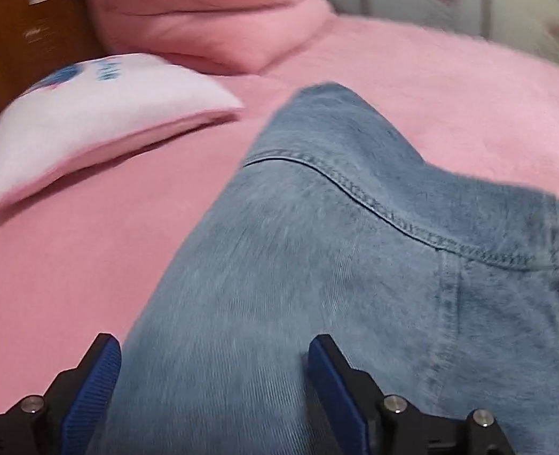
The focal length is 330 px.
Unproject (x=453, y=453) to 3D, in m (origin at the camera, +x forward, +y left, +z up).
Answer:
(0.067, -0.053, -0.060)

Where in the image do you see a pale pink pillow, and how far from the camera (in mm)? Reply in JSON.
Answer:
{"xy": [96, 124], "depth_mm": 415}

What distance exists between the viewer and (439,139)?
1.598 ft

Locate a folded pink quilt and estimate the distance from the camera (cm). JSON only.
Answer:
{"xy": [203, 1], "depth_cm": 67.8}

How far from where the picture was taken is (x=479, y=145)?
0.48 meters

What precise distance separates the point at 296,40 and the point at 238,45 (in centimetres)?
21.9

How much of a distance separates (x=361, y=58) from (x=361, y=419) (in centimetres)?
89.9

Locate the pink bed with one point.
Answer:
[10,285]

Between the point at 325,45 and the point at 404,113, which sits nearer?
the point at 404,113

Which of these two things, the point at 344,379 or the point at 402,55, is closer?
the point at 344,379

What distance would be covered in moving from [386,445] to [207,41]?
84.1cm

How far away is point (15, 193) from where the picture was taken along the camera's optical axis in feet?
1.16

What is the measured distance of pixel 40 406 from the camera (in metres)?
0.06

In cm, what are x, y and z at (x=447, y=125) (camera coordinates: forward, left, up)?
(52.3, -31.0, 18.5)

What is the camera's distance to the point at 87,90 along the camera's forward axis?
17.17 inches

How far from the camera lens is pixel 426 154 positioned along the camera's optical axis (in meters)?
0.46

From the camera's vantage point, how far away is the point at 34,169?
1.203ft

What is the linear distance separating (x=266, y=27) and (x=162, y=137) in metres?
0.51

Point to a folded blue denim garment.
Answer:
(357, 295)

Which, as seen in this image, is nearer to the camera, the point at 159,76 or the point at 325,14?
the point at 159,76

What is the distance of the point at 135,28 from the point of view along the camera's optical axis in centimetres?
71.3
